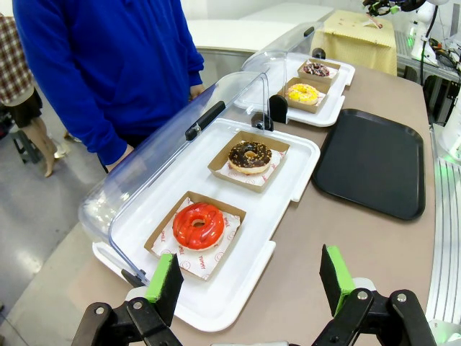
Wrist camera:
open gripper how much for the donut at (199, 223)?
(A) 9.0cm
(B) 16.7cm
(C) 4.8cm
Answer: A
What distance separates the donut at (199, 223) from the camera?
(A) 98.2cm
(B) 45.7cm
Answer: B
